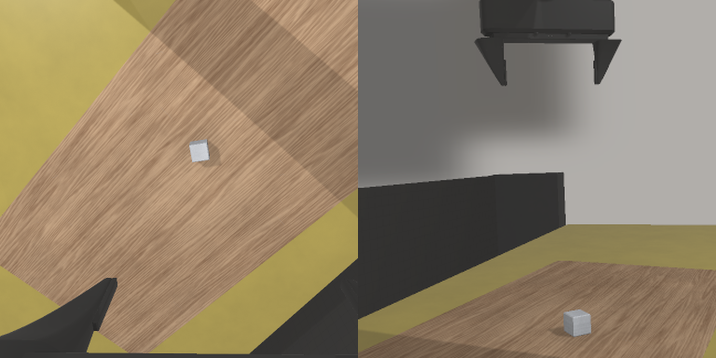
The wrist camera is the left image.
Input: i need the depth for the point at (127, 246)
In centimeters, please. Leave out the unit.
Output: 43.9
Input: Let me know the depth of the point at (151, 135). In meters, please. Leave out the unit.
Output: 0.377
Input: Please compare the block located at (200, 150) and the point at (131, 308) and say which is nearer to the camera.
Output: block located at (200, 150)
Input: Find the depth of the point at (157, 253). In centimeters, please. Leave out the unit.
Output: 43.8
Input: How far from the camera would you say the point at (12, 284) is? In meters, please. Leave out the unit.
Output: 0.484
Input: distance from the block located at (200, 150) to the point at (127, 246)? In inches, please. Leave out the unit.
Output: 7.2
